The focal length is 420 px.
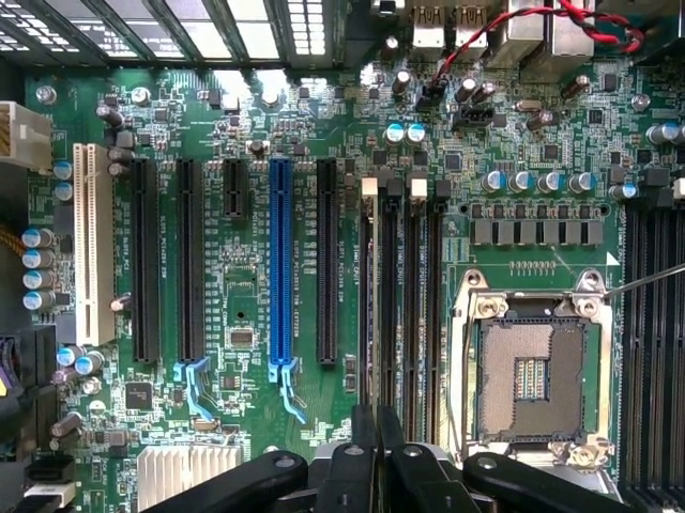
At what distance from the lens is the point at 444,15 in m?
0.176

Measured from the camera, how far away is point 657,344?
0.198 meters

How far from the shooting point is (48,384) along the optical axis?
185mm

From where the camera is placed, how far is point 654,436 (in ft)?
0.653

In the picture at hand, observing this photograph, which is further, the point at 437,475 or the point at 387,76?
the point at 387,76

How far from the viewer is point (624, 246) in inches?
7.74

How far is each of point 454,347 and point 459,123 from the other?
10.4 centimetres

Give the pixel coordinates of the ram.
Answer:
[374,353]

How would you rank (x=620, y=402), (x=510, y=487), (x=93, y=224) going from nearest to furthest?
1. (x=510, y=487)
2. (x=93, y=224)
3. (x=620, y=402)

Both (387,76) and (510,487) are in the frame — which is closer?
(510,487)

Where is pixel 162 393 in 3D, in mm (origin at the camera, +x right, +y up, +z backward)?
(-83, -62, -195)

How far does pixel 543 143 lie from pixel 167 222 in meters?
0.177

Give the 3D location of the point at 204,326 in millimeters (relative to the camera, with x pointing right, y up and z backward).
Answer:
(-63, -30, -194)

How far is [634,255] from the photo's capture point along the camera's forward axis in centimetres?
19.6

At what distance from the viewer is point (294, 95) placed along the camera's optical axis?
0.192 meters

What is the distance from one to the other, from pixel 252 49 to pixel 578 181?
155mm

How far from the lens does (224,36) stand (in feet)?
0.535

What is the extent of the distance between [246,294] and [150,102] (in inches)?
3.85

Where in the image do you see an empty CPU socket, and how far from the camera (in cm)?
(532,373), 19.7 cm
